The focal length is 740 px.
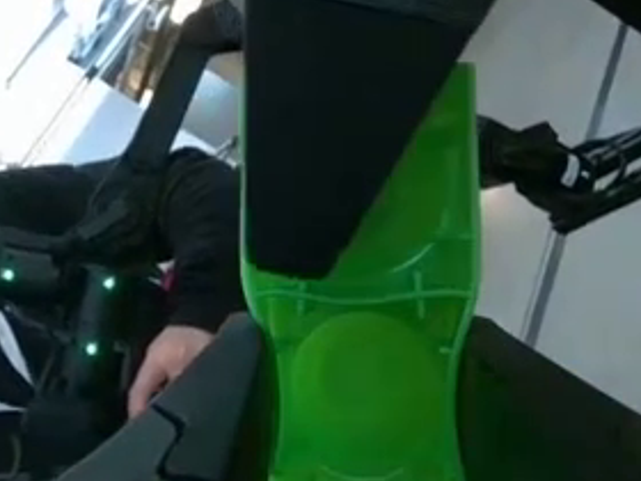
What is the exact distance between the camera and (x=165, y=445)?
0.218 feet

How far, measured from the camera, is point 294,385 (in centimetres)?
10.3

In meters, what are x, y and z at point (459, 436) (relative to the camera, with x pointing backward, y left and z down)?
(-0.098, -0.018, 0.025)

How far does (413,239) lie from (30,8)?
3.32m

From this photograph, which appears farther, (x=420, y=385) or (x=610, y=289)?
(x=610, y=289)

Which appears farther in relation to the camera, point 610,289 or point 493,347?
point 610,289

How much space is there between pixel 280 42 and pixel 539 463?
54 mm

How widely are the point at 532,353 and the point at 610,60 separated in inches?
125.84

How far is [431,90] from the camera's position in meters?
0.09

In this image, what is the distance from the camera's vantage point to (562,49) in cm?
346.8

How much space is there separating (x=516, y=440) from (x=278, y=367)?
2.7 centimetres

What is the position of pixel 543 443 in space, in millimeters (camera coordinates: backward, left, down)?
(-71, -21, 19)

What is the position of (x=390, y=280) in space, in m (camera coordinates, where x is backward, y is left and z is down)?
(-0.102, -0.009, 0.005)

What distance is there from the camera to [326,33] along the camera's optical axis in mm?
87

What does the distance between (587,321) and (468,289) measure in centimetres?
212.4

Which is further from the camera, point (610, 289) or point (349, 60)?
point (610, 289)

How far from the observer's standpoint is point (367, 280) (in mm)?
102

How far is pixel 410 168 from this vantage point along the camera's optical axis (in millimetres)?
101

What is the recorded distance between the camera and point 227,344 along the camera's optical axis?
0.09 metres

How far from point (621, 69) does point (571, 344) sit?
1.35 metres

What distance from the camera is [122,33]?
3.36 m
